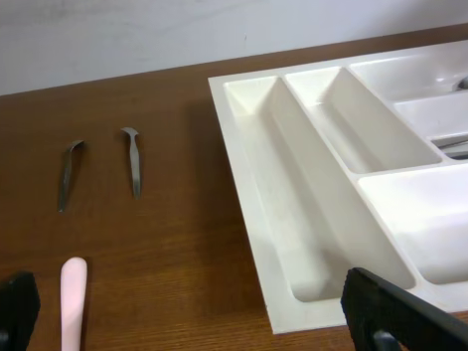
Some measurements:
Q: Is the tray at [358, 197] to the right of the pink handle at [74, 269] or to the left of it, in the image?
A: right
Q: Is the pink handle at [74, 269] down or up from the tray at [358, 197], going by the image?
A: down
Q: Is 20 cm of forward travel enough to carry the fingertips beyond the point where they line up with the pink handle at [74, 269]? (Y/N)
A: Y
